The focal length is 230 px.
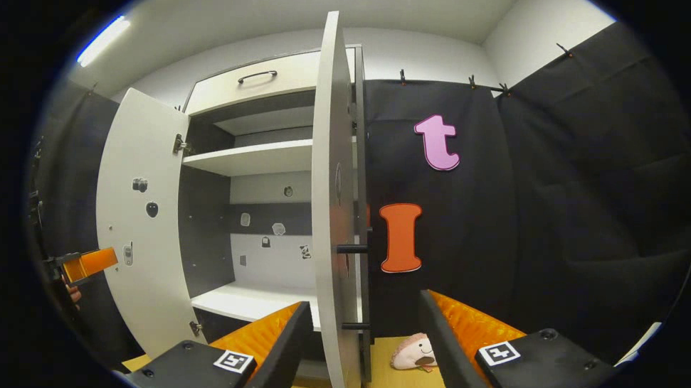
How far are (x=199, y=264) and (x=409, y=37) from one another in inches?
84.45

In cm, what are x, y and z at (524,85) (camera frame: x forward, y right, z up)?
(68.3, 80.1, 58.6)

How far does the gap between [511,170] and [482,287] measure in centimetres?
57.5

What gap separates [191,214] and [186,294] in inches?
9.92

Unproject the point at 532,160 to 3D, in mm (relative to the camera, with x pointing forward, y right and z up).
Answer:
(698, 765, 169)

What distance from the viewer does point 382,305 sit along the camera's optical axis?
80.9 centimetres

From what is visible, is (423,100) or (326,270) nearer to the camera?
(326,270)

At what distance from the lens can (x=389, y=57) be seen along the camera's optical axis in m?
1.350

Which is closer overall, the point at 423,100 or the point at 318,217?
the point at 318,217

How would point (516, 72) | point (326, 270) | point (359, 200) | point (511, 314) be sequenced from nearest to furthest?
point (326, 270), point (359, 200), point (511, 314), point (516, 72)

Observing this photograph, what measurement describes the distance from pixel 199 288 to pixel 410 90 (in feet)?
3.939

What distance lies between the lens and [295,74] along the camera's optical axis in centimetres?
47.8

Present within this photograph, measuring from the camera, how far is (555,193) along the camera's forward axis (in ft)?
1.918

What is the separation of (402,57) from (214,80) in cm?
136.4

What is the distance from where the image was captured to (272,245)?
724mm

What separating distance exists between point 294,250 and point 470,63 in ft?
6.166

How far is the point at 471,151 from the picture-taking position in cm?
83.5

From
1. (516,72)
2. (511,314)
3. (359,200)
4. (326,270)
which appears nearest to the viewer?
(326,270)

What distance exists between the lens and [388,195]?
0.865 metres

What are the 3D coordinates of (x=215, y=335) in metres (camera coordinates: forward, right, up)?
(0.481, -0.410, -0.476)

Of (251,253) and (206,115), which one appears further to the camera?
(251,253)

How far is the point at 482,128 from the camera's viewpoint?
84.2 centimetres

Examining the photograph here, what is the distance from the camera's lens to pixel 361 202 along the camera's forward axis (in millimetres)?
409
